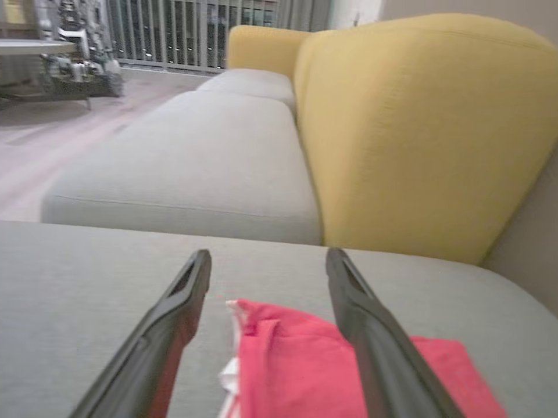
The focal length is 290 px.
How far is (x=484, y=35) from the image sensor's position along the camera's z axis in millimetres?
409

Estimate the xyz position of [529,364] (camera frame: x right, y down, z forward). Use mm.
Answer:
(254, 157, 281)

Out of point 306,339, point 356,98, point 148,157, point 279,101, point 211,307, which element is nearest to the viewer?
point 306,339

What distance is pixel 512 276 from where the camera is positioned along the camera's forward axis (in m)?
0.52

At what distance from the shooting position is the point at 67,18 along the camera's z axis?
90.67 inches

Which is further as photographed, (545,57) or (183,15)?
(183,15)

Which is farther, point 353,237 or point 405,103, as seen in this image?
point 353,237

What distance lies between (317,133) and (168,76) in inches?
135.28

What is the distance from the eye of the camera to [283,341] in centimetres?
21.0

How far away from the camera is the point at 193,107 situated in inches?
42.55

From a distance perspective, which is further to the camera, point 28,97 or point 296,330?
point 28,97

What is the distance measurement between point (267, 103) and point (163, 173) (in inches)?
33.16

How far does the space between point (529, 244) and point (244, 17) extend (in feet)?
12.58

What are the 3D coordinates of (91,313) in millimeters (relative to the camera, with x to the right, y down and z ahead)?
(-174, 96, 248)

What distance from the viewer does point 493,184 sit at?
1.568ft

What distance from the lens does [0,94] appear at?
2.07 meters

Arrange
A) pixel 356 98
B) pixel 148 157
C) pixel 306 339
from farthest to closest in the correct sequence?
1. pixel 148 157
2. pixel 356 98
3. pixel 306 339

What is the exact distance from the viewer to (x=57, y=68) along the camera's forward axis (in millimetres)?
2482

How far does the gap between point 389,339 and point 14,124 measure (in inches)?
99.46

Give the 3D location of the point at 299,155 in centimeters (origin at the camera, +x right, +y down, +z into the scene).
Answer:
(5.4, -14.6, 81.5)

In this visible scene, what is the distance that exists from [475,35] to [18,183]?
1592mm

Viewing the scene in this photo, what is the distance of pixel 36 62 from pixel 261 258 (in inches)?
137.70

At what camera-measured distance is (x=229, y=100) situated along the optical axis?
1246 mm
